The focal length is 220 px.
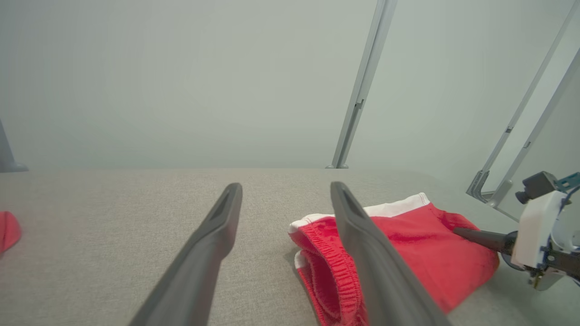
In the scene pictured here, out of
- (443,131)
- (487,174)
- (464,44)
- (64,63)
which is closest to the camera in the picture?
(64,63)

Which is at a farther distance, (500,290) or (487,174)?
(487,174)

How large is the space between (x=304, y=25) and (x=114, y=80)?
0.497 m

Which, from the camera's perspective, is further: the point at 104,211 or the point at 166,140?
the point at 166,140

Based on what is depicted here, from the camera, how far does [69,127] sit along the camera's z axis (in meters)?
0.518

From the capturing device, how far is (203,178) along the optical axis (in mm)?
373

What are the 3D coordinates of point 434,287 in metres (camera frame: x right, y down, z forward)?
(0.154, 0.122, 0.232)

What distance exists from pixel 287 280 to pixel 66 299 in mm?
180

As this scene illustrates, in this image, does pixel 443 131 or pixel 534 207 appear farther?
pixel 443 131

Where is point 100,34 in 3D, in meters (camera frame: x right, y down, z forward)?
(-0.412, -0.302, 0.462)

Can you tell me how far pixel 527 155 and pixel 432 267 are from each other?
1.209 m

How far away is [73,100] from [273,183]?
521mm

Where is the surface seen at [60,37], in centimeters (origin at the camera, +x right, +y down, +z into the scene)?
(-48.6, -28.7, 43.9)

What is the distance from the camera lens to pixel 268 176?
42.0 centimetres

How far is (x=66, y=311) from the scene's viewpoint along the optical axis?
156 millimetres

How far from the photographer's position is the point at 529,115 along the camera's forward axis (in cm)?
100.0

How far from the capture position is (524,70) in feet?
3.035

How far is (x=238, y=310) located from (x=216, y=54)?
22.78 inches

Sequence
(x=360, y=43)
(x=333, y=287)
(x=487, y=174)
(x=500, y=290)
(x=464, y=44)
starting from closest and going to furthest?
(x=333, y=287) → (x=500, y=290) → (x=360, y=43) → (x=464, y=44) → (x=487, y=174)

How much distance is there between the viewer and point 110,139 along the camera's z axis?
0.561 m

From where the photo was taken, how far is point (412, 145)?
0.942 meters

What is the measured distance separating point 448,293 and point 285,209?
0.209m

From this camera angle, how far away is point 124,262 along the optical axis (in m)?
0.201
